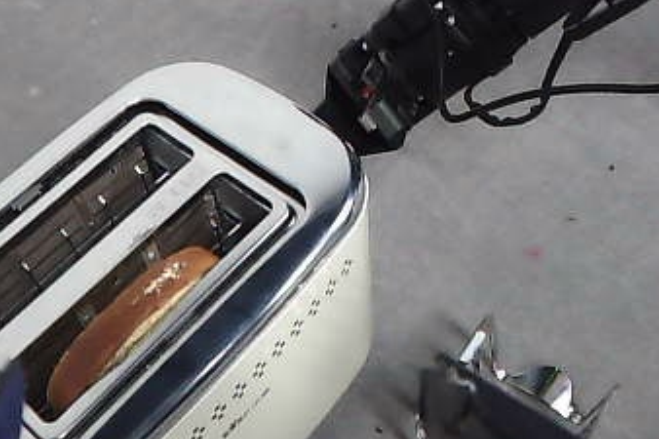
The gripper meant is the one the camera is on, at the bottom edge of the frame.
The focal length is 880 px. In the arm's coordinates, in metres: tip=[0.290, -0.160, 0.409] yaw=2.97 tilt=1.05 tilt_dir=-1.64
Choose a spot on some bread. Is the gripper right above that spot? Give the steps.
Bread: pixel (114, 334)
Spot straight below the gripper: below the picture
Offset right in the picture ≈ -0.090 m
Offset up in the picture ≈ 0.148 m
Picture right, in the arm's axes = (cos(yaw), sin(yaw)) = (cos(2.97), sin(2.97)) = (-0.985, 0.171)
Picture up, in the arm's axes = (-sin(yaw), cos(yaw)) = (-0.171, -0.985)
Move = offset right · picture right + offset up · picture up = -0.090 · (-0.985, 0.171) + 0.148 · (-0.171, -0.985) = (0.063, -0.161) m
Goal = tip + move = (0.290, -0.160) + (0.063, -0.161) = (0.353, -0.321) m
Distance to move = √(0.063² + (-0.161)²) = 0.173 m
Lined up (within 0.02 m)? 0.173 ≥ 0.02, so no
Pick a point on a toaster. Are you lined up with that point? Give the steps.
Toaster: pixel (195, 159)
Spot straight below the gripper: below the picture
Offset right in the picture ≈ -0.053 m
Offset up in the picture ≈ 0.241 m
Picture right, in the arm's axes = (cos(yaw), sin(yaw)) = (cos(2.97), sin(2.97)) = (-0.985, 0.171)
Picture up, in the arm's axes = (-sin(yaw), cos(yaw)) = (-0.171, -0.985)
Move = offset right · picture right + offset up · picture up = -0.053 · (-0.985, 0.171) + 0.241 · (-0.171, -0.985) = (0.011, -0.246) m
Goal = tip + move = (0.290, -0.160) + (0.011, -0.246) = (0.301, -0.406) m
Distance to move = √(0.011² + (-0.246)²) = 0.246 m
Lined up (within 0.02 m)? 0.246 ≥ 0.02, so no
